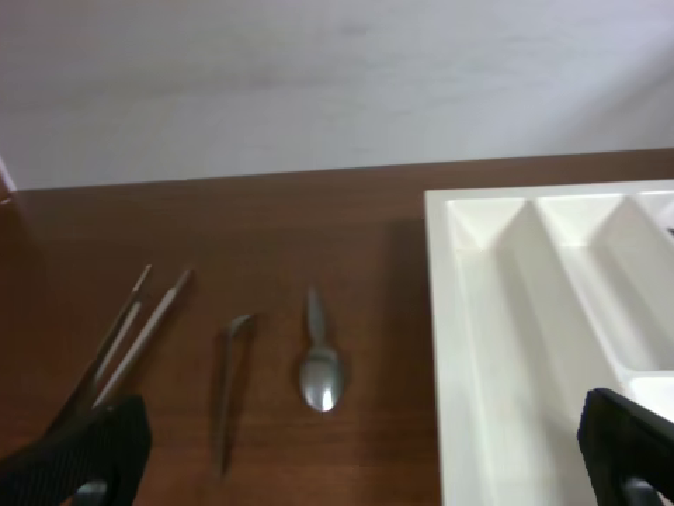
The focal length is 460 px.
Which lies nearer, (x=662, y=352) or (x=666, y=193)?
(x=662, y=352)

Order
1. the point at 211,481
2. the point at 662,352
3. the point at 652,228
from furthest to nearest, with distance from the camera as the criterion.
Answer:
1. the point at 652,228
2. the point at 662,352
3. the point at 211,481

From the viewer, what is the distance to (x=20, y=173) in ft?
2.173

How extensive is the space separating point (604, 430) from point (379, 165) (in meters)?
0.536

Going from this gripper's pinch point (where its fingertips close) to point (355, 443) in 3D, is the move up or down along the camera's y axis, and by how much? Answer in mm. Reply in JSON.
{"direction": "down", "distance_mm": 77}

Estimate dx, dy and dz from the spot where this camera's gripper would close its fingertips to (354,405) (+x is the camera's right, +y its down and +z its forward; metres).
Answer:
(0.006, 0.062, 0.192)

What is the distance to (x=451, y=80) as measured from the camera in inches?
20.95

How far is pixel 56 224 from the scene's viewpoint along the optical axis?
570 millimetres

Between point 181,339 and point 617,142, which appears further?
point 617,142

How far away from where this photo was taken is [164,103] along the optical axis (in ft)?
1.920

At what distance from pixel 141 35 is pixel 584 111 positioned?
536mm

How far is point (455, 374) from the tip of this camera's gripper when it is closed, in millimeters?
160

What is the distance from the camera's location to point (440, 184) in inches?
20.89

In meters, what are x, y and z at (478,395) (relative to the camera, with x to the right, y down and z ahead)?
(0.089, 0.090, 0.280)

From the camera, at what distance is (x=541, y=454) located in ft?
0.793

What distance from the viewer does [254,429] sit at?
0.927 ft

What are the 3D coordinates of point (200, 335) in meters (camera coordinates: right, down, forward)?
(-0.106, 0.064, 0.365)

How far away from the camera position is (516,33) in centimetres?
49.7

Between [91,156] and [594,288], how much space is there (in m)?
0.627

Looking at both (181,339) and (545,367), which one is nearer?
(545,367)

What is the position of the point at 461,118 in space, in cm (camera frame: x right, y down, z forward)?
(15.4, -16.6, 55.4)

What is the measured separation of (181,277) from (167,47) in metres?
0.295

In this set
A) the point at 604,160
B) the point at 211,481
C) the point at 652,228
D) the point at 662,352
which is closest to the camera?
the point at 211,481

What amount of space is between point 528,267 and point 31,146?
648 mm

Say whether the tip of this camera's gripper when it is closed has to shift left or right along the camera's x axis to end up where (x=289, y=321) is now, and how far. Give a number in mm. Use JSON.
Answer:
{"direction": "left", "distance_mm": 42}

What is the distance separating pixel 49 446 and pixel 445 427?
179 millimetres

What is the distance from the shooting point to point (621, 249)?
37.5 cm
